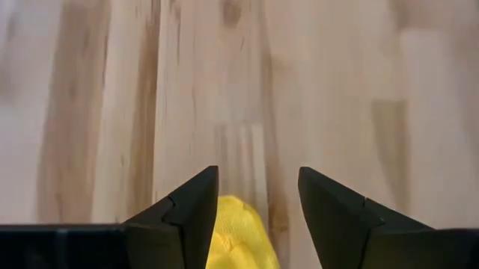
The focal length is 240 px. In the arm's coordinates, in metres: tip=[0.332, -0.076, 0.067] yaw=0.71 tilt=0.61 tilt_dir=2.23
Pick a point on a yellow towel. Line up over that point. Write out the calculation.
Yellow towel: pixel (242, 250)
Going straight down, the gripper lands at: (251, 187)
Error right in the image ≈ -0.007 m
Error up in the image ≈ -0.042 m
Image right, in the arm's axes = (cos(yaw), sin(yaw)) = (cos(0.71), sin(0.71)) = (0.758, 0.652)
Image up, in the arm's axes = (-sin(yaw), cos(yaw)) = (-0.652, 0.758)
Move = error right * image right + error up * image up = -0.007 * (0.758, 0.652) + (-0.042) * (-0.652, 0.758) = (0.022, -0.036) m
Goal = tip + move = (0.332, -0.076) + (0.022, -0.036) = (0.354, -0.112) m
Distance to move = sqrt(0.022^2 + (-0.036)^2) = 0.042 m
Already lined up (within 0.02 m)? 0.042 >= 0.02, so no
